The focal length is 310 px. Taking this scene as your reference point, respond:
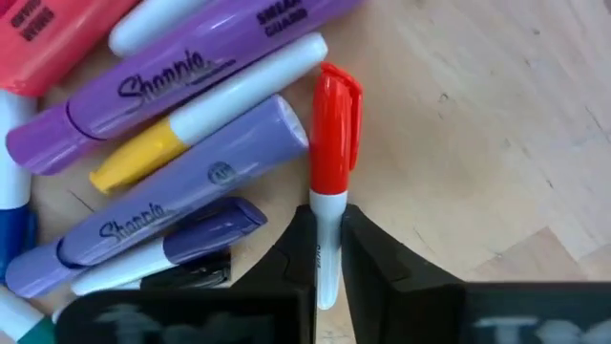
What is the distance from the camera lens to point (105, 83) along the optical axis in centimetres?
8.4

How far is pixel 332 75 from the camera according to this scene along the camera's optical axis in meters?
0.088

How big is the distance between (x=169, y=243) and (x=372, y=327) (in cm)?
7.1

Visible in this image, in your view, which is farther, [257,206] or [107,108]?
[257,206]

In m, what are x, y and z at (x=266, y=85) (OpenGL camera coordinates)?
(-0.010, 0.023, -0.084)

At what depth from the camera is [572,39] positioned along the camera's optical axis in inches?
3.37

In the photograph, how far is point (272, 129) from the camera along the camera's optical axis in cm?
8.5

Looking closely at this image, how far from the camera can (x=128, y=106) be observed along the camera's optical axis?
84 millimetres

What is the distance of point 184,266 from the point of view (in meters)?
0.113

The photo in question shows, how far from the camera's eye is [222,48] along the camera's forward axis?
0.078m

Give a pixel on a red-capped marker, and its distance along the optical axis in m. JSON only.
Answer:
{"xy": [333, 154], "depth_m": 0.093}

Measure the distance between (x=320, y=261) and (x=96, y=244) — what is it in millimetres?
75

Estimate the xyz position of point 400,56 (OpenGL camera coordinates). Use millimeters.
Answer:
(28, 33, -90)

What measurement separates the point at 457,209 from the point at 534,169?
0.027m

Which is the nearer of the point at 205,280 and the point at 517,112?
the point at 517,112

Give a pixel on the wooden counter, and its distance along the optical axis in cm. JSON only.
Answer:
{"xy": [496, 143], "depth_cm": 9.8}

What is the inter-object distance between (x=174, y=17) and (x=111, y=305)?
2.78 inches

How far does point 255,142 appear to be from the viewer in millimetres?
87
